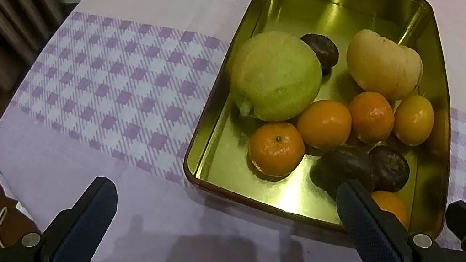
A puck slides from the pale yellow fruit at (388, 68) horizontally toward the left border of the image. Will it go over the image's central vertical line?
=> Yes.
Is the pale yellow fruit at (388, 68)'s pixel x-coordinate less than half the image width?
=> No.
